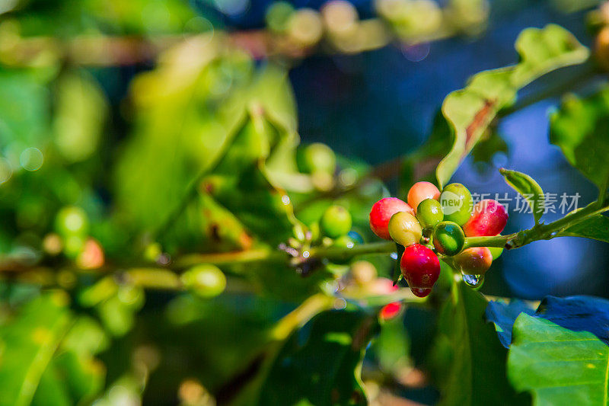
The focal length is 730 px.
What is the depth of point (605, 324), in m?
0.202
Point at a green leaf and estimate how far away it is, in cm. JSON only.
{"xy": [502, 88], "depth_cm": 23.6}
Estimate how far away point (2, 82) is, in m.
0.359
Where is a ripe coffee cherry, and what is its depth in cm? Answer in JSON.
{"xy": [419, 269], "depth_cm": 19.3}
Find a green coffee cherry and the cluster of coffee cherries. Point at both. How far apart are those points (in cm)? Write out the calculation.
Green coffee cherry: at (204, 280), depth ≈ 25.0 cm
Cluster of coffee cherries: at (438, 232), depth ≈ 19.5 cm
Offset across the image ≈ 7.3 cm
Depth offset = 25.0 - 19.5 = 5.5 cm
Distance = sqrt(offset across the image^2 + depth offset^2) = sqrt(7.3^2 + 5.5^2) = 9.1 cm
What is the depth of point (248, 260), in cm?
24.6
